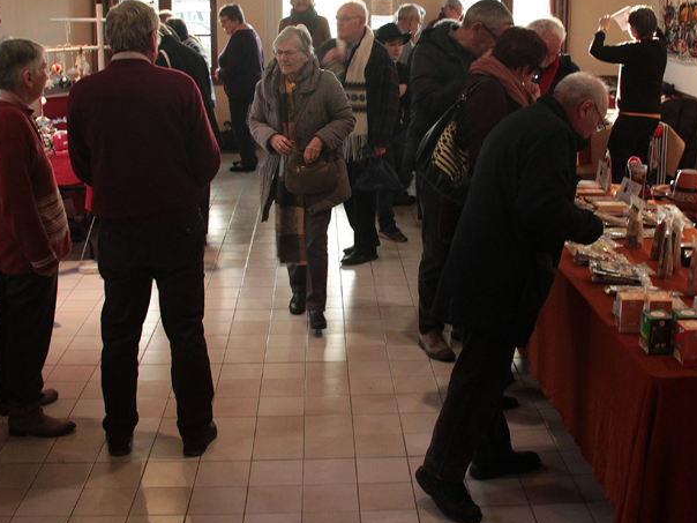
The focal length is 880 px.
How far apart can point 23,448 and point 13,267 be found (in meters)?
0.73

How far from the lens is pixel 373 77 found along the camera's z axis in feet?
17.3

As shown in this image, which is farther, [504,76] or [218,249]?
[218,249]

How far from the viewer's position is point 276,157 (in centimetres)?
457

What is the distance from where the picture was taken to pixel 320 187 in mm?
4492

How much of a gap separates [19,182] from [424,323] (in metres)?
2.03

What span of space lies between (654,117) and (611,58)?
19.9 inches

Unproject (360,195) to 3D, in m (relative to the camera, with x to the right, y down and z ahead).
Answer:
(0.08, -0.44, 5.85)

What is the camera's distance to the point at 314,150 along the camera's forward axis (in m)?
4.39

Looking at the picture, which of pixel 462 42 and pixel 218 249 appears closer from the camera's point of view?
pixel 462 42

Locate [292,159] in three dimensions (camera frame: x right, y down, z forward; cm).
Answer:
(-28, -51, 447)

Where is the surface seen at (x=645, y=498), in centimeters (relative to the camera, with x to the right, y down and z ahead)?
(83, 66, 243)

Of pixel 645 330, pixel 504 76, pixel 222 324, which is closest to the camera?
pixel 645 330

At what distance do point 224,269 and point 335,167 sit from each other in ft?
5.13

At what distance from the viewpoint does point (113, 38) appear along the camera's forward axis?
3126mm

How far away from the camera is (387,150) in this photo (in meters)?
6.08

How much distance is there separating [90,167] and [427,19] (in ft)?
24.5

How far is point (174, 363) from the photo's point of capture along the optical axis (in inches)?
136

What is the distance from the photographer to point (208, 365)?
11.5 feet

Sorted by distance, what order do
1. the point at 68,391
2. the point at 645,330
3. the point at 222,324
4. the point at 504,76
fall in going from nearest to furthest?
the point at 645,330
the point at 504,76
the point at 68,391
the point at 222,324

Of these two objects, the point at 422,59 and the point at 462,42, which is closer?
the point at 462,42

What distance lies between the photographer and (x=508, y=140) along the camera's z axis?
263cm

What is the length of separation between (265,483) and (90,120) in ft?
4.71
